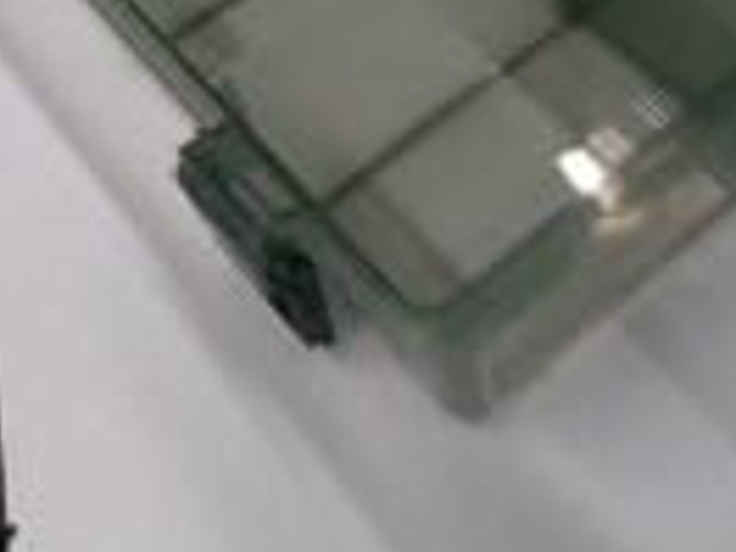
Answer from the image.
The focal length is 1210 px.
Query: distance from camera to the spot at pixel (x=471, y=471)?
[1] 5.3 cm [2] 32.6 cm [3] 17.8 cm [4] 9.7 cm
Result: [3] 17.8 cm
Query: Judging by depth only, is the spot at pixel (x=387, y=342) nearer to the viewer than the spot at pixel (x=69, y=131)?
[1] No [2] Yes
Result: [2] Yes
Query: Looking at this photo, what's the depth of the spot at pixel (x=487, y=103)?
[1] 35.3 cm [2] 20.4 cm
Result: [2] 20.4 cm
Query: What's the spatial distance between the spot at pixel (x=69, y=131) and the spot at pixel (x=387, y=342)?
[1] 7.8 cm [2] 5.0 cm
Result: [1] 7.8 cm
